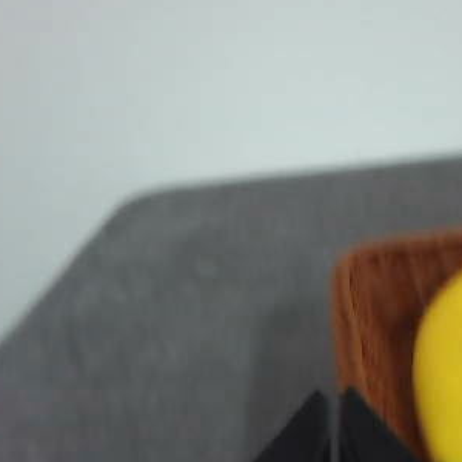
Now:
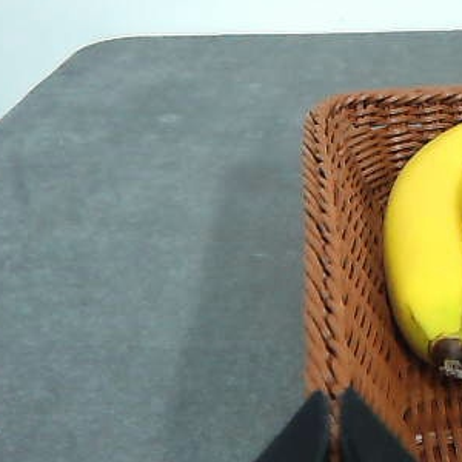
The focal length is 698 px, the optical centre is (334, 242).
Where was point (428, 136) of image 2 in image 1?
[447, 277]
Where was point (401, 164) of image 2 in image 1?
[424, 307]
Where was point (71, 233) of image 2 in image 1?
[123, 394]
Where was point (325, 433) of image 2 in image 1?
on the gripper
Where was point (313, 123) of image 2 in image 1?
[338, 277]
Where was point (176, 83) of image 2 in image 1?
[210, 231]
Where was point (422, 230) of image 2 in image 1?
[447, 378]
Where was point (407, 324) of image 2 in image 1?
out of view
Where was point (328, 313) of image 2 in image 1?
out of view
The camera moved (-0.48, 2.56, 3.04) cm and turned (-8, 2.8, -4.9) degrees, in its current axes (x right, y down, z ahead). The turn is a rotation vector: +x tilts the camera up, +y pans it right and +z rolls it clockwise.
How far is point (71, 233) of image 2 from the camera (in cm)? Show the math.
Same point in image 1: (123, 394)
Lens distortion: small
With the camera's turn undone = (123, 394) rotated by (8, -2.8, 4.9) degrees = (81, 276)
Parallax in y = 276 - 233 = 43 px
Pixels from centre = 276 - 242 = 34 px
Depth = (focal length · move down - pixels from centre · move ahead) / parallax = (698 · 2.56 - 34 · 3.04) / 43 = (1786.88 - 103.36) / 43 = 1683.52 / 43 = 39.2 cm
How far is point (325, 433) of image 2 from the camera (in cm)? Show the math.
Same point in image 1: it moves with the camera, so can't triangulate
Depth by eye ≈ 10.5 cm
